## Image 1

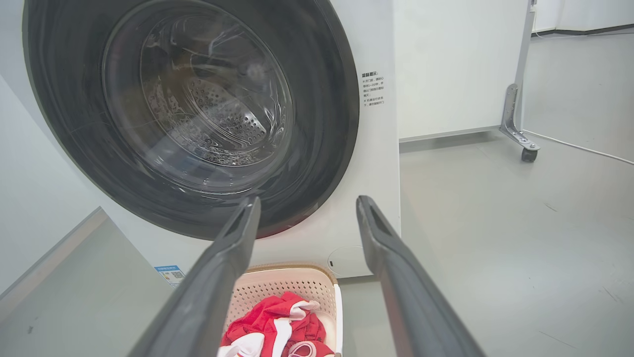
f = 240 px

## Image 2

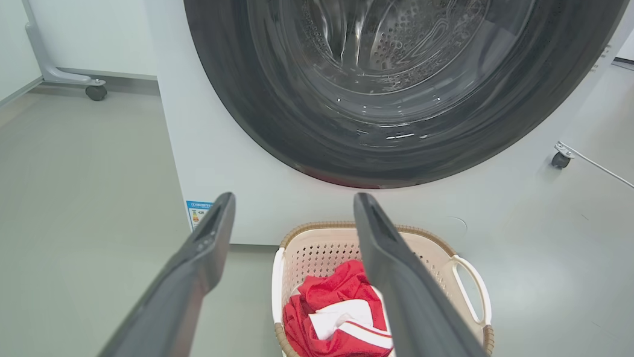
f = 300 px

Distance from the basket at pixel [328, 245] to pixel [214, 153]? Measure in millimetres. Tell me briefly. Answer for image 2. Around 254 millimetres, point to point.
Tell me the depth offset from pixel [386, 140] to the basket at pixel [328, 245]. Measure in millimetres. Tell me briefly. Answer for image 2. 82 millimetres more distance.
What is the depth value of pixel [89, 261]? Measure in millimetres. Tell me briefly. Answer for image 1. I'd say 1008 millimetres.
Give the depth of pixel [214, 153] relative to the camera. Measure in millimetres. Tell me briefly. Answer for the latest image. 461 millimetres.
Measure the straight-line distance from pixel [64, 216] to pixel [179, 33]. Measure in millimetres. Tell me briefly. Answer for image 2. The distance is about 566 millimetres.
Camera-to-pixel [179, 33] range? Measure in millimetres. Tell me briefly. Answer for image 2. Close to 350 millimetres.
